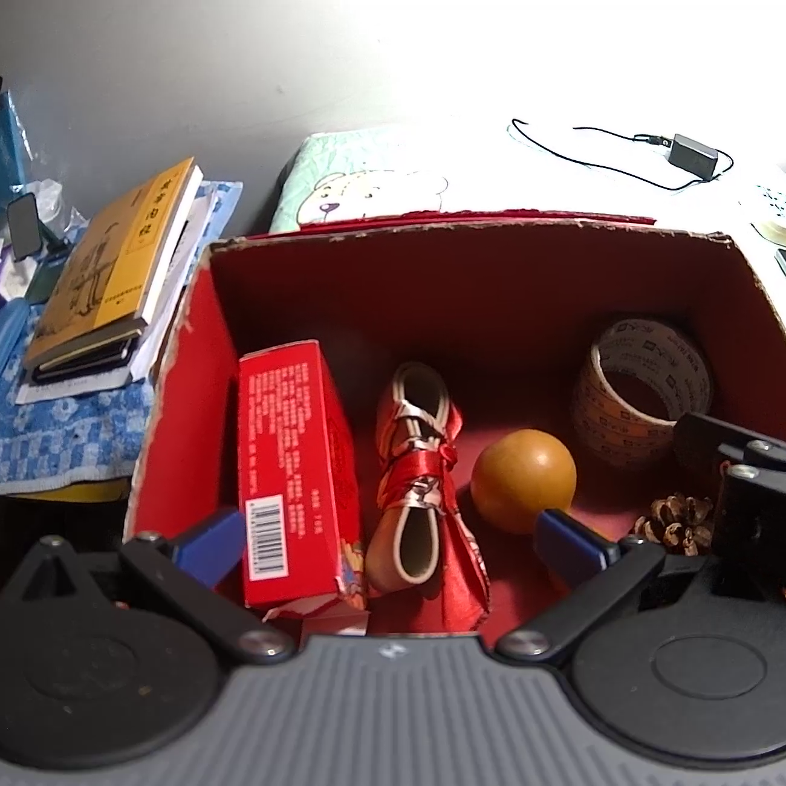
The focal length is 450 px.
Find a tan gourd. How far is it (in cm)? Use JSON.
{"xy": [525, 481], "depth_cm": 20.8}
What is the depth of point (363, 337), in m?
0.27
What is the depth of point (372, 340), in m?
0.27
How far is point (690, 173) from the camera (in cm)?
44.1
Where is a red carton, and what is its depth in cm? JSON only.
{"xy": [292, 472], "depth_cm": 19.0}
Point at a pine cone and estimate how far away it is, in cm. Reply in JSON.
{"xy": [679, 523], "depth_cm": 20.3}
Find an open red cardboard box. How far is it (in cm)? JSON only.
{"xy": [183, 387], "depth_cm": 18.0}
